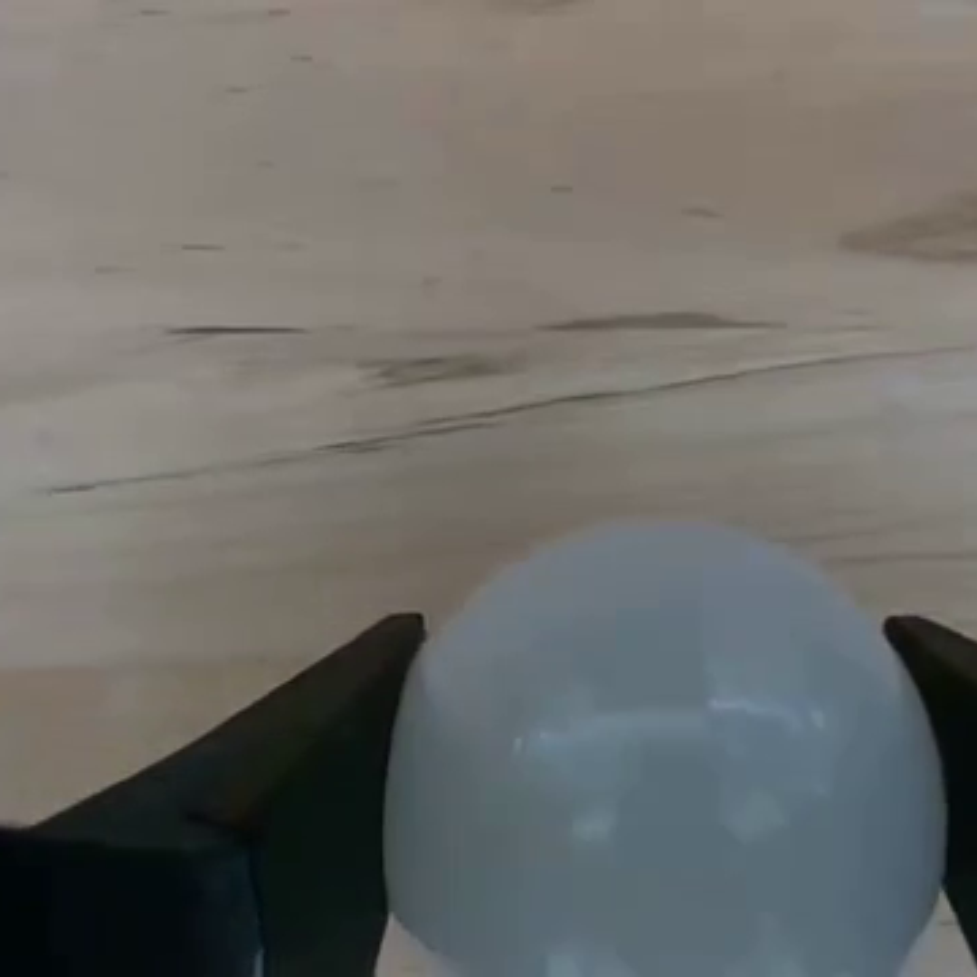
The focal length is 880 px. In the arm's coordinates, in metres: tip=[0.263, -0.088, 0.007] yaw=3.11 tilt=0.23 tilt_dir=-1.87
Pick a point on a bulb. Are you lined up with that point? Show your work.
Bulb: at (660, 734)
Where the gripper would land: (662, 640)
Offset right in the picture ≈ -0.006 m
Offset up in the picture ≈ 0.002 m
Picture right, in the arm's axes = (cos(yaw), sin(yaw)) = (cos(3.11), sin(3.11)) = (-1.000, 0.032)
Picture up, in the arm's axes = (-sin(yaw), cos(yaw)) = (-0.032, -1.000)
Move = offset right × picture right + offset up × picture up = -0.006 × (-1.000, 0.032) + 0.002 × (-0.032, -1.000) = (0.006, -0.002) m
New position = tip + move = (0.263, -0.088) + (0.006, -0.002) = (0.269, -0.090) m
Distance to move = √(0.006² + (-0.002)²) = 0.006 m
Lined up (within 0.02 m)? 0.006 < 0.02, so yes
